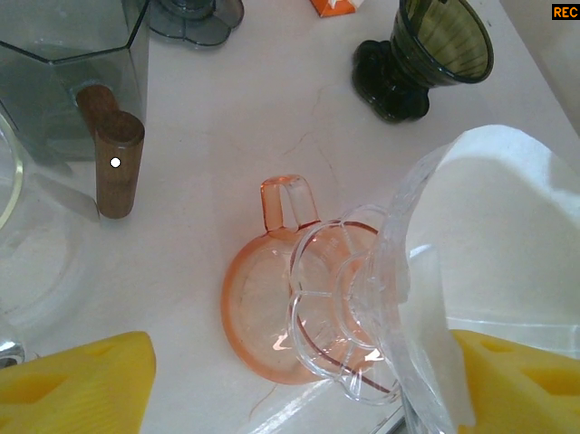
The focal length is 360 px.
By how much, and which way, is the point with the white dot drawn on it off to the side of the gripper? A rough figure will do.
Left by 80 mm
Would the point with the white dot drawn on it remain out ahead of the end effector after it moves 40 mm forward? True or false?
True
